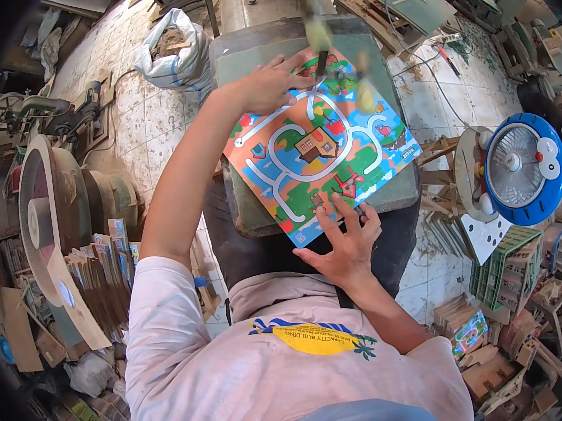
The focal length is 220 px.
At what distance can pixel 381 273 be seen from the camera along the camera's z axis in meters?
0.42

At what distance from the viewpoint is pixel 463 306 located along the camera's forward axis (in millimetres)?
895

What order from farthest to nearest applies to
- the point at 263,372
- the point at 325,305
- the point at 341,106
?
1. the point at 325,305
2. the point at 341,106
3. the point at 263,372

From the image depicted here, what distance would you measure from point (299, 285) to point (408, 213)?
28.3 cm

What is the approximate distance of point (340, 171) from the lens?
0.36 metres

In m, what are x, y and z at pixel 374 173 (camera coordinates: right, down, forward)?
(0.163, -0.065, 0.352)

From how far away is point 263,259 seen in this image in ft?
1.60

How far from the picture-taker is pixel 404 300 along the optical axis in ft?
3.39

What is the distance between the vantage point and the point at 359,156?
1.153ft

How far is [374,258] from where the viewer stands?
42.2 centimetres

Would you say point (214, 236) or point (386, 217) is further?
point (214, 236)

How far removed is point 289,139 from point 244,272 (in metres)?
0.32

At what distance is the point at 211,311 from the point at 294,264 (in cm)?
76.2

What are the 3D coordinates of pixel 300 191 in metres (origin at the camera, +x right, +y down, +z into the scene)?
(0.032, -0.033, 0.369)

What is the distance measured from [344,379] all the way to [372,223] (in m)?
0.24

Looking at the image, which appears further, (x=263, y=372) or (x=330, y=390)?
(x=263, y=372)

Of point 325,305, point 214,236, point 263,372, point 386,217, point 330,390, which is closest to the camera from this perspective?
point 330,390

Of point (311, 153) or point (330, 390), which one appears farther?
point (311, 153)

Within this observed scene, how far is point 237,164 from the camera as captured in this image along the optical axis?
376 millimetres

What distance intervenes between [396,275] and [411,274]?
2.560ft

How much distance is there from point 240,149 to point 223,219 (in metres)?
0.22

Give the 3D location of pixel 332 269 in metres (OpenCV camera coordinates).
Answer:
(0.083, 0.097, 0.340)

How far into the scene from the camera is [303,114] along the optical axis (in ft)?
1.16
